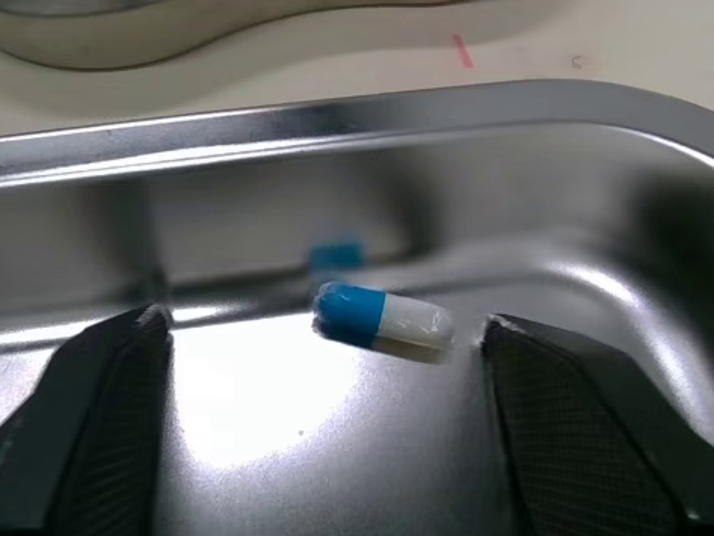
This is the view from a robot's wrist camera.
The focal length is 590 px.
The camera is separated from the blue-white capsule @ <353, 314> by 10.2 centimetres.
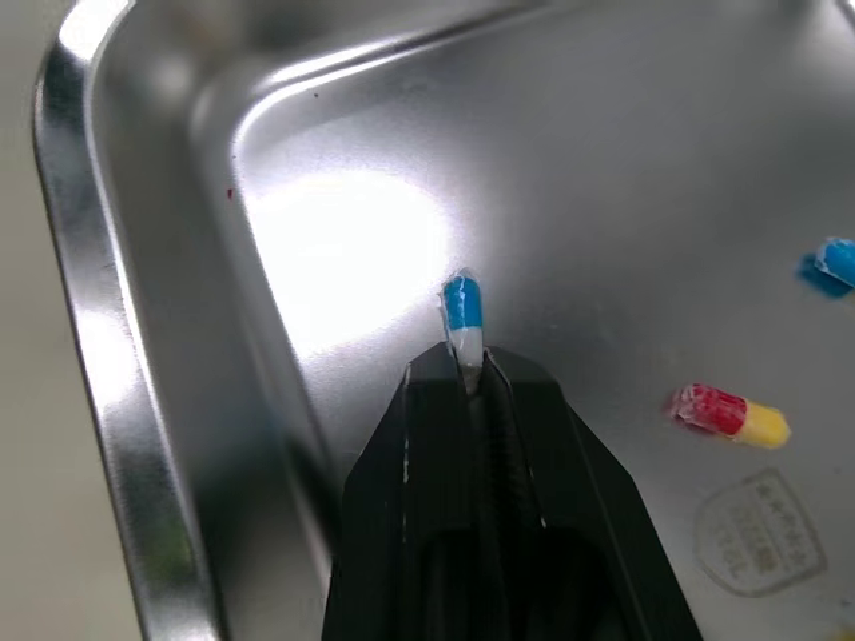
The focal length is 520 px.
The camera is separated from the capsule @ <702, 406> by 10.5 centimetres.
